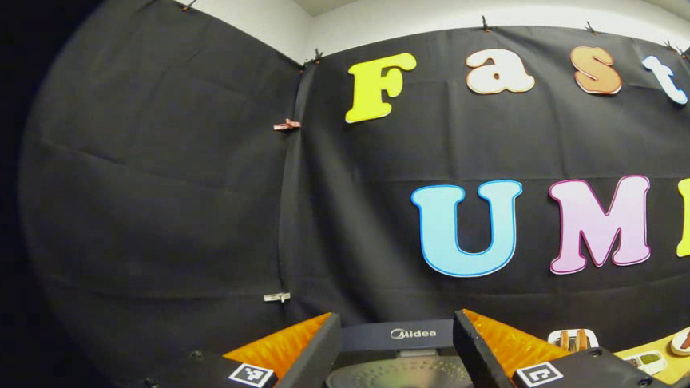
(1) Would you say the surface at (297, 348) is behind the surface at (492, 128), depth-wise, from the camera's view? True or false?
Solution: False.
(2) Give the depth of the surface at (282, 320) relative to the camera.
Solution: 86.0 centimeters.
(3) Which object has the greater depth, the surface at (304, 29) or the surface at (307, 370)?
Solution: The surface at (304, 29).
